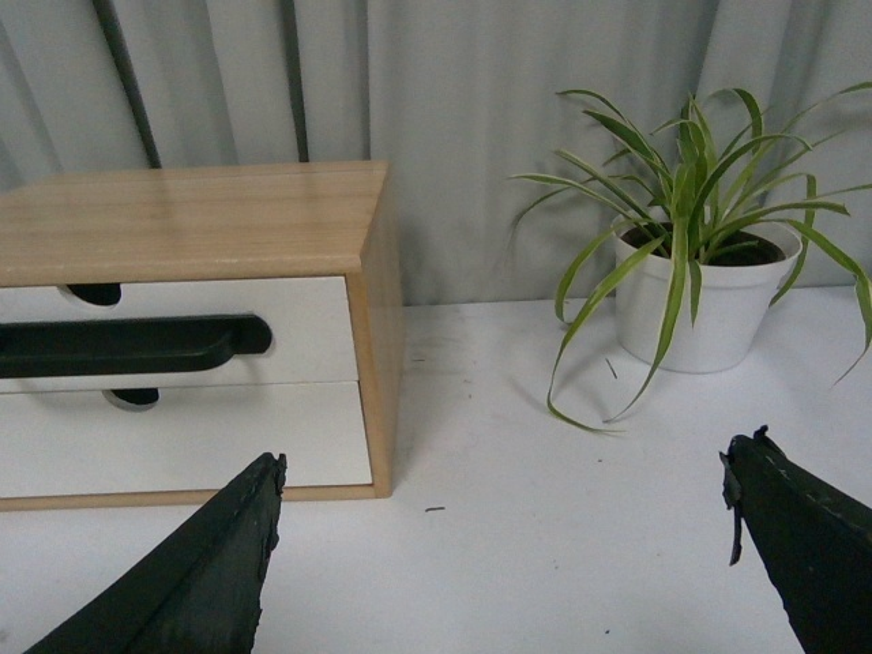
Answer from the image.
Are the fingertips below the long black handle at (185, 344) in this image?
yes
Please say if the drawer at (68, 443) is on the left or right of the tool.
left
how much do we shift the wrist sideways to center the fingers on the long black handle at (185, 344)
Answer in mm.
164 left
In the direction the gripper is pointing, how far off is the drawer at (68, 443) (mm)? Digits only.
232
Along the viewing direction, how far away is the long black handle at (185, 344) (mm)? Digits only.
335
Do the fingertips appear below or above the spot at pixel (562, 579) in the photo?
above
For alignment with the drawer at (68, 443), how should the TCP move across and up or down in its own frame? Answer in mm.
286 left; 205 down
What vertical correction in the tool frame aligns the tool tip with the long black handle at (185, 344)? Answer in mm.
104 down
